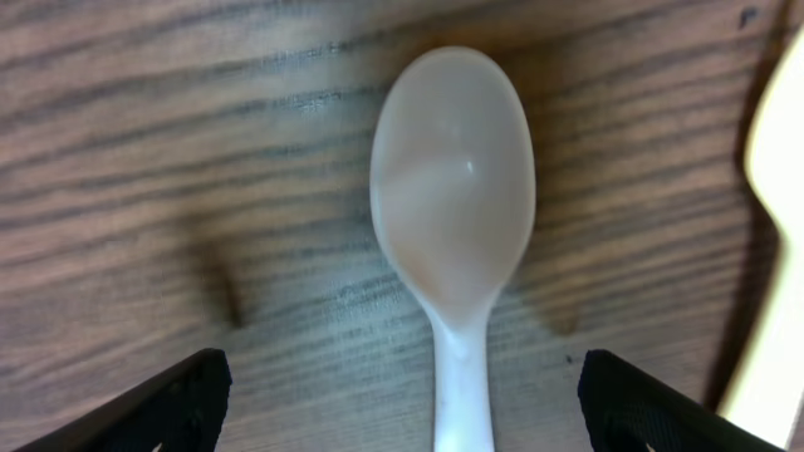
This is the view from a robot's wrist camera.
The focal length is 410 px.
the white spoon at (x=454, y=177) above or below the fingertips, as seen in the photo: above
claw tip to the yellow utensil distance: 10 centimetres
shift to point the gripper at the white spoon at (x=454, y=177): right: 1 centimetre; up: 5 centimetres
